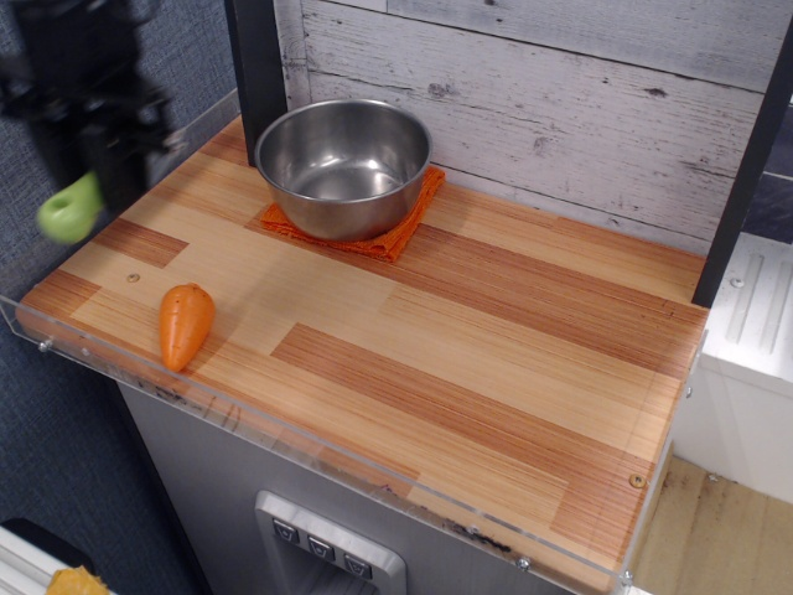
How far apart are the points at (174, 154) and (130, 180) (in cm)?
4.3
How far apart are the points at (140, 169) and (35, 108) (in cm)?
5.4
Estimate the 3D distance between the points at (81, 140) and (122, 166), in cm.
4.1
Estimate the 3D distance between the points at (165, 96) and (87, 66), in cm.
3.6
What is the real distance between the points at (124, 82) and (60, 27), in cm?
3.5
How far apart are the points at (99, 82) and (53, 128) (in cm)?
3.5
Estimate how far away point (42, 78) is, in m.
0.334
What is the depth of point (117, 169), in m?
0.351
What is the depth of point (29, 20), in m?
0.315
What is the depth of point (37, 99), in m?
0.352
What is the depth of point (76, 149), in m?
0.371
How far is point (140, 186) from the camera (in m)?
0.383
